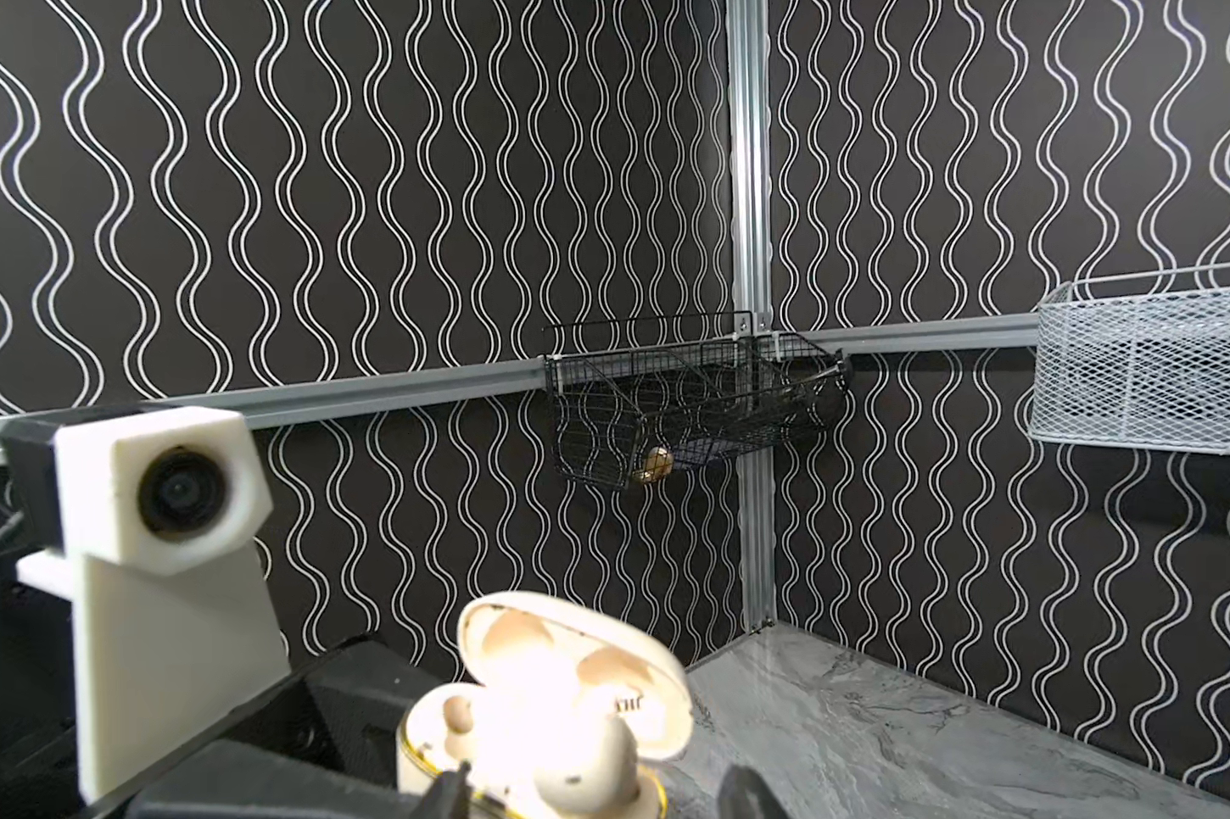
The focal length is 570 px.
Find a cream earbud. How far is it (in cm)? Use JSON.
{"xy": [589, 763], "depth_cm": 9.1}
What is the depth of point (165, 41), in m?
0.415
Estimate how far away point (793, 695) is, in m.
0.691
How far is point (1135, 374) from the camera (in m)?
0.422
